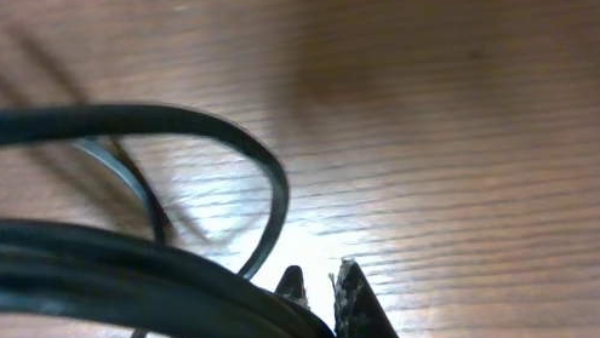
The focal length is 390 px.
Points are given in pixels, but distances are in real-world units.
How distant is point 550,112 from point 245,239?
0.132 metres

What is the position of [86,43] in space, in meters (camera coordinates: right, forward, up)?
(-0.080, 0.149, 0.047)

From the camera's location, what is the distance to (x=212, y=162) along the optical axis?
156 mm

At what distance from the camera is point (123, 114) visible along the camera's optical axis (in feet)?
0.494

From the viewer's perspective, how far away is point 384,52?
14.7cm

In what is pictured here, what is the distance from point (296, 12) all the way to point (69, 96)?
0.303 feet

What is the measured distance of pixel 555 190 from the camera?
0.510 feet

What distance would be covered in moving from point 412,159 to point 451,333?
7.9 cm

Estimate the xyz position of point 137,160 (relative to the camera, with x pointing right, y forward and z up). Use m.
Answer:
(-0.064, 0.157, 0.003)

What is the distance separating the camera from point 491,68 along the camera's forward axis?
0.484 ft

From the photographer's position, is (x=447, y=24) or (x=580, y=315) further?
(x=580, y=315)

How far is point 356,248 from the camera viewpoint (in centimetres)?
16.2

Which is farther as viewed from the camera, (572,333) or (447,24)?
(572,333)

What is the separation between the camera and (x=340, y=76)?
0.149 metres

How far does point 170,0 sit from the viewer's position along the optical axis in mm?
145

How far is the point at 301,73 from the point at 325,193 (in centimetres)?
4.8

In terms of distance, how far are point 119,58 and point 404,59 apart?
4.24 inches

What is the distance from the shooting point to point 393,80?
0.149m

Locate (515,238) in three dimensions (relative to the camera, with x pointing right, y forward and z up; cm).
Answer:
(8.9, 15.9, -2.9)

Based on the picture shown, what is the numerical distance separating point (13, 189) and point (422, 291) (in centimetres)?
17.1
